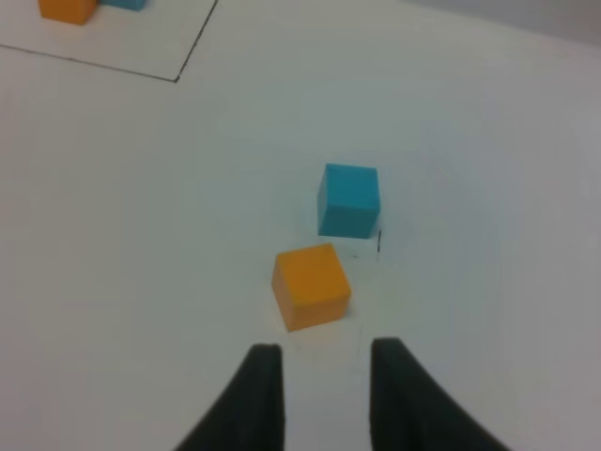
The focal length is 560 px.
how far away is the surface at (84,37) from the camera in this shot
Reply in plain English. Estimated at 56 cm.
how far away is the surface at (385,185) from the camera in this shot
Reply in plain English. Estimated at 48 cm.
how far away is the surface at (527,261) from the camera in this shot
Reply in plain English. Estimated at 46 cm.
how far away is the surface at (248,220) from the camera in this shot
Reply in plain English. Estimated at 44 cm.
